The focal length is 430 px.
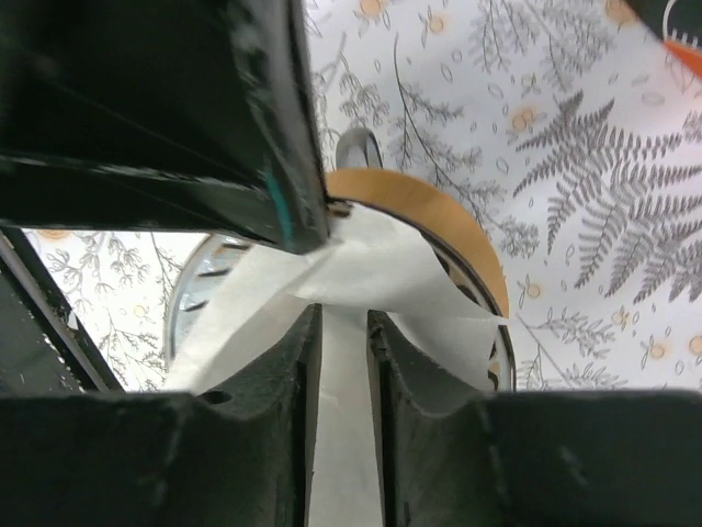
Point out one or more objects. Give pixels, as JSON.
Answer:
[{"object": "coffee filter", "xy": [373, 269]}]

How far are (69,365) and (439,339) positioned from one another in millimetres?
322

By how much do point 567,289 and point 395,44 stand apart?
0.622 ft

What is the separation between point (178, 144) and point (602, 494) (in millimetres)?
79

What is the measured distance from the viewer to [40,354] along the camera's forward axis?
33.3cm

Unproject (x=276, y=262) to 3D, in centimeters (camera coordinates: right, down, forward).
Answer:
(-2.2, -0.1, 13.0)

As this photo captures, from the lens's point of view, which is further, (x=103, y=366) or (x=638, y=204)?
(x=103, y=366)

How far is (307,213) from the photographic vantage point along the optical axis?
10.4 cm

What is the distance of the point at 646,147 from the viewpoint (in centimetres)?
25.6

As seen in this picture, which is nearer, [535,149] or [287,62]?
[287,62]

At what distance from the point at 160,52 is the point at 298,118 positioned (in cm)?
2.7

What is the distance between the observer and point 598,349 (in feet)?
0.919

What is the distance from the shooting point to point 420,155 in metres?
0.274

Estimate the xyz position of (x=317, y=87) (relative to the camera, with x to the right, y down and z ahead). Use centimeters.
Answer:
(-2.0, -11.4, 27.5)

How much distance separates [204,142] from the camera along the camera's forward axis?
0.257 feet

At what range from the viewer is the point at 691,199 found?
25.8 cm

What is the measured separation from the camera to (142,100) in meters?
0.069

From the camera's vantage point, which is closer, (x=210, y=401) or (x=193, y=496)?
(x=193, y=496)
